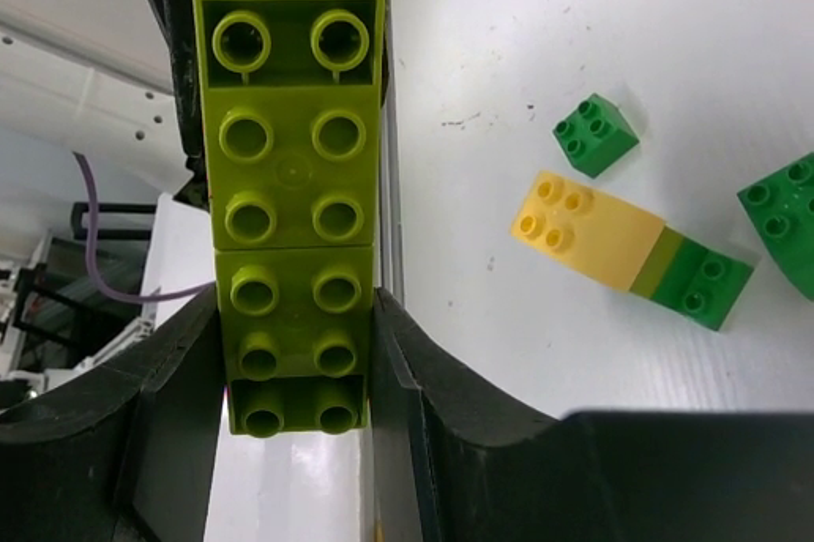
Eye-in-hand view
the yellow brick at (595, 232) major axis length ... 5.3cm.
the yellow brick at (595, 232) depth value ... 23.5cm.
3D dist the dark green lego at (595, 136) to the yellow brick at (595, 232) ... 11.2cm.
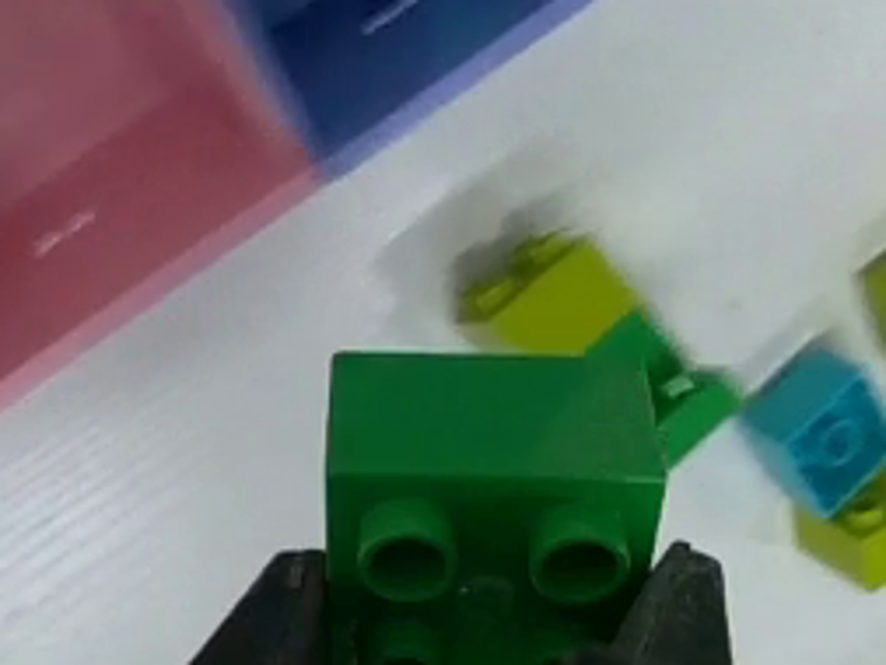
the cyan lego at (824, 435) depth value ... 36.8cm.
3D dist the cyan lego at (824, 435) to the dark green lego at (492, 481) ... 26.1cm.
